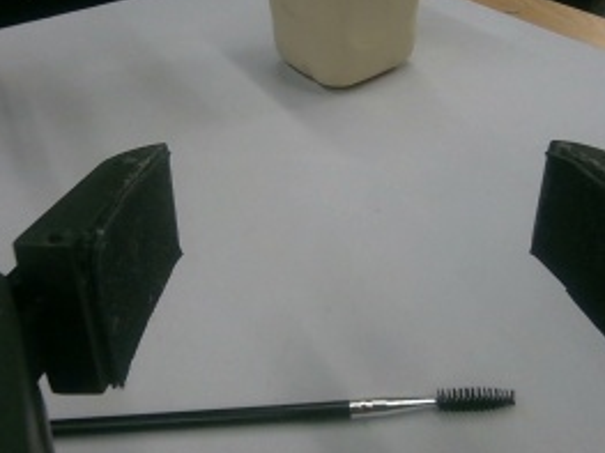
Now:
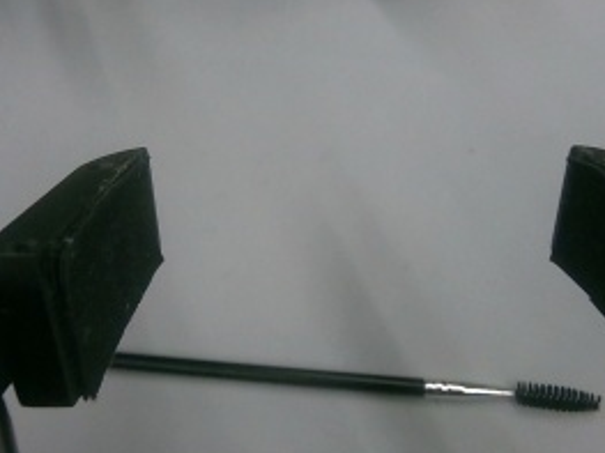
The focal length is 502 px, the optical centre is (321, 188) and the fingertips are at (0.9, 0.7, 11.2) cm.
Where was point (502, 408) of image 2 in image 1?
[426, 417]
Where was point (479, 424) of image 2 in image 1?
[407, 436]
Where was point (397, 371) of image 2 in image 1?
[330, 396]
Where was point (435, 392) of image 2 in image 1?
[361, 410]
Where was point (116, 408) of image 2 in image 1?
out of view
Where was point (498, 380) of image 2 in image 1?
[419, 391]
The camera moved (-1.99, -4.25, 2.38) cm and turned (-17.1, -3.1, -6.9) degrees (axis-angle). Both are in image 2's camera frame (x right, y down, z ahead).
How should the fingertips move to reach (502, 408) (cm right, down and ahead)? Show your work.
Match in image 1: (426, 417)
Lens distortion: small
Without the rotation = (426, 417) rotated by (17.1, 3.1, 6.9) degrees = (427, 266)
Parallax in y = 266 - 408 = -142 px
Pixels from centre = 266 - 188 = 78 px
Depth = (focal length * move down - pixels from centre * move ahead) / parallax = (502 * (-4.25) - 78 * 2.38) / (-142) = (-2133.5 - 185.64) / (-142) = -2319.14 / (-142) = 16.3 cm
Right of the camera = (x - centre x) * depth / focal length = (502 - 321) * 16.3 / 502 = 5.9 cm
Down from the camera = (y - centre y) * depth / focal length = (408 - 188) * 16.3 / 502 = 7.1 cm
Offset = (right, down, depth) - fingertips = (5.9, 7.1, 16.3) - (0.9, 0.7, 11.2) = (5.0, 6.4, 5.1) cm
Between the fingers? no
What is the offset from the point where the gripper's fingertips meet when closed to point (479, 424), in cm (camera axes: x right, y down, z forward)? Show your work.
Match in image 1: (407, 436)
Lens distortion: small
Without the rotation = (407, 436) rotated by (17.1, 3.1, 6.9) degrees = (406, 280)
Parallax in y = 280 - 424 = -144 px
Pixels from centre = 280 - 188 = 92 px
Depth = (focal length * move down - pixels from centre * move ahead) / parallax = (502 * (-4.25) - 92 * 2.38) / (-144) = (-2133.5 - 218.96) / (-144) = -2352.46 / (-144) = 16.3 cm
Right of the camera = (x - centre x) * depth / focal length = (479 - 321) * 16.3 / 502 = 5.1 cm
Down from the camera = (y - centre y) * depth / focal length = (424 - 188) * 16.3 / 502 = 7.7 cm
Offset = (right, down, depth) - fingertips = (5.1, 7.7, 16.3) - (0.9, 0.7, 11.2) = (4.2, 7.0, 5.1) cm
Between the fingers? no
